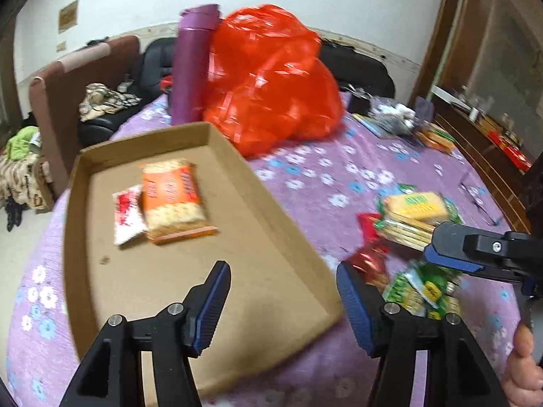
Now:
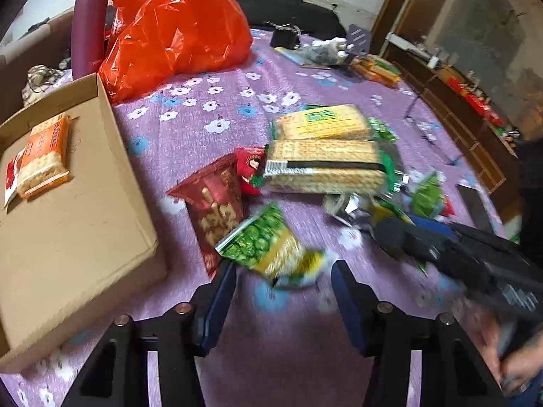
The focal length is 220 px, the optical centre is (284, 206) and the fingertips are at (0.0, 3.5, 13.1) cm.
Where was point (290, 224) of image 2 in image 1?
[412, 284]
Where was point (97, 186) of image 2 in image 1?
[249, 245]
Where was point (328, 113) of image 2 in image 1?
[421, 199]
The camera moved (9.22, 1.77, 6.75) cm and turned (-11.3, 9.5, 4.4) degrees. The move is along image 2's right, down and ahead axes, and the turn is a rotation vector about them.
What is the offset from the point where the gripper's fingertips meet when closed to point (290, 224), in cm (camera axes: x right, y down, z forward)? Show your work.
Match in image 1: (412, 284)
Lens distortion: too large to triangulate
Depth by eye: about 17.0 cm
Right of the camera = (x - centre x) * depth / focal length = (290 - 284) * 17.0 / 220 = 0.5 cm
Down from the camera = (y - centre y) * depth / focal length = (224 - 206) * 17.0 / 220 = 1.4 cm
Offset = (right, down, depth) - fingertips = (0.5, 1.4, 17.0) - (0.0, 3.5, 13.1) = (0.5, -2.1, 3.9) cm
Between the fingers? no
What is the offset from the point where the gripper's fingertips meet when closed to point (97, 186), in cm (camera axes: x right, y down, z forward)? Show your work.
Match in image 1: (249, 245)
Lens distortion: too large to triangulate
Depth by eye: about 13.6 cm
Right of the camera: about -15.9 cm
Down from the camera: about -1.7 cm
Offset = (right, down, depth) - fingertips = (-15.9, -1.7, 13.6) - (0.0, 3.5, 13.1) = (-15.9, -5.2, 0.5) cm
Between the fingers? no
